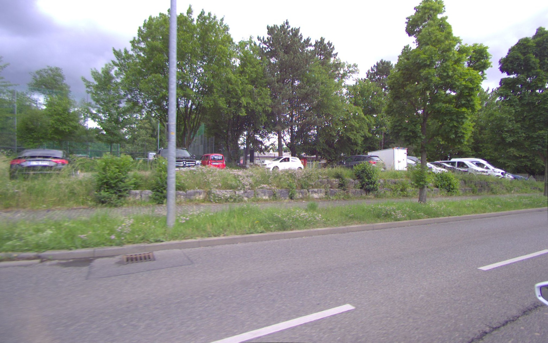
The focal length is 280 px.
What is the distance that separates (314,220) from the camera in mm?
7878

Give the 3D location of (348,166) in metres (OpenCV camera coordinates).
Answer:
(4.12, -0.37, 16.01)

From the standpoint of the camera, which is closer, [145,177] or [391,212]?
[391,212]

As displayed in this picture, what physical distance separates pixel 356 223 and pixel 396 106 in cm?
544

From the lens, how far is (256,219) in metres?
7.16

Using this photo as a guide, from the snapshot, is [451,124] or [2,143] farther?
[2,143]

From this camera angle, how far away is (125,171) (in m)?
10.1

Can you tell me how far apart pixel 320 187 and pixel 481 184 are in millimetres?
16601

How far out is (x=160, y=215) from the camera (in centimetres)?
686

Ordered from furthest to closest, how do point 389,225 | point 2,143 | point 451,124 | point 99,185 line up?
1. point 2,143
2. point 451,124
3. point 99,185
4. point 389,225

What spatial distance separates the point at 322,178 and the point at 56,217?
10769 mm

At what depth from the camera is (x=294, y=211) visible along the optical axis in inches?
310

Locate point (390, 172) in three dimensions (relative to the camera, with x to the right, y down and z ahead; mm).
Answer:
(7166, -64, 17601)

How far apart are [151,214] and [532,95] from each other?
77.9 ft

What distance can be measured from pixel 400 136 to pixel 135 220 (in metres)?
9.42

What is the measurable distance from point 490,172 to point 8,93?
42508 millimetres

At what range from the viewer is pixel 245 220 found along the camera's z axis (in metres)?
7.12

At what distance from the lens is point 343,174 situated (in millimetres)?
14841

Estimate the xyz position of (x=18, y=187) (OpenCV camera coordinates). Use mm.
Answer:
(-7703, 397, 8415)

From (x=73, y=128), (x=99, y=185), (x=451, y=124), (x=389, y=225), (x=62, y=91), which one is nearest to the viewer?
(x=389, y=225)

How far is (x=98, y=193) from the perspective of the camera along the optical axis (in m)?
8.78

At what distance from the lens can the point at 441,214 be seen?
9984 millimetres
